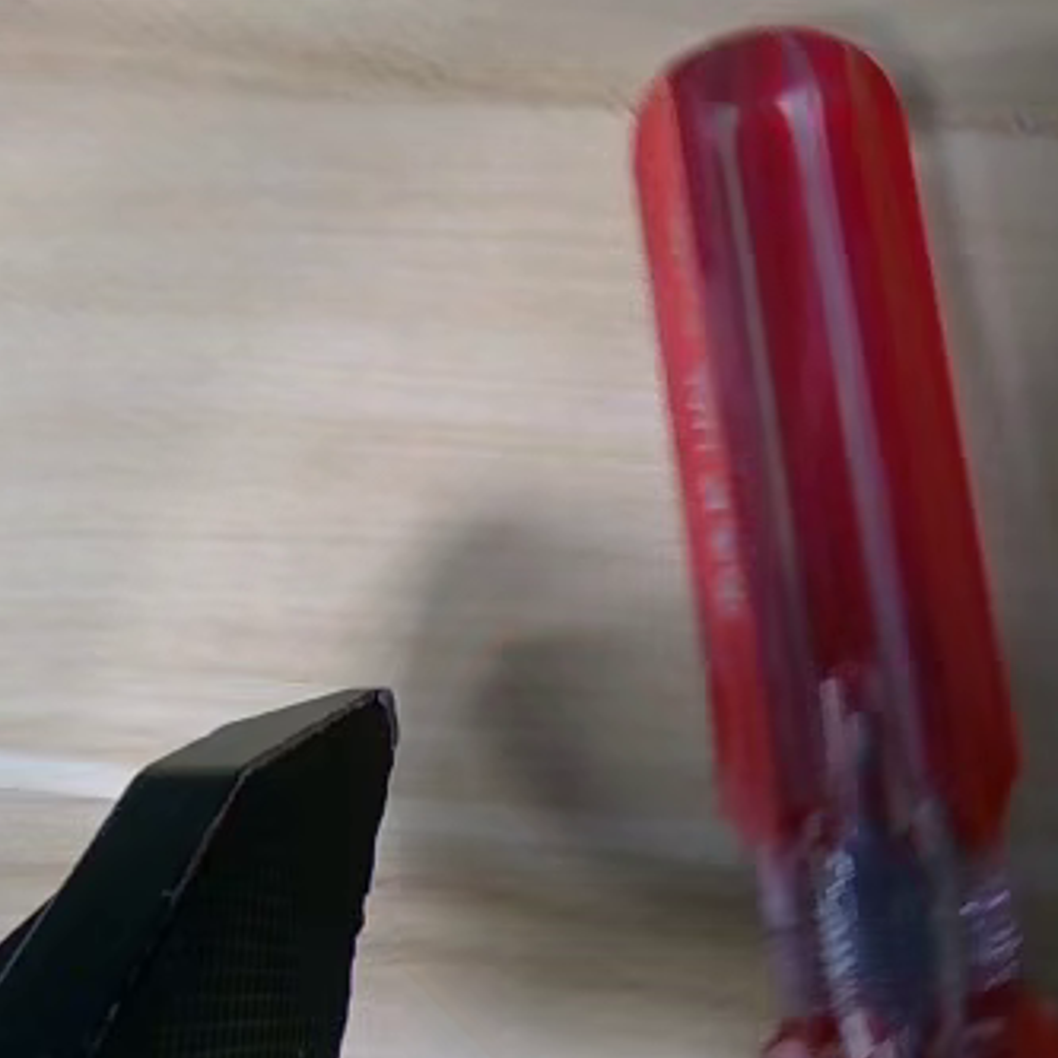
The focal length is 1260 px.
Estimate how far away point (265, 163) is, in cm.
12.3
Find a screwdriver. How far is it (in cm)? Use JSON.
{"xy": [865, 719], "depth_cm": 9.4}
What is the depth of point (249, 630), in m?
0.12
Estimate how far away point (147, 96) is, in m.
0.12
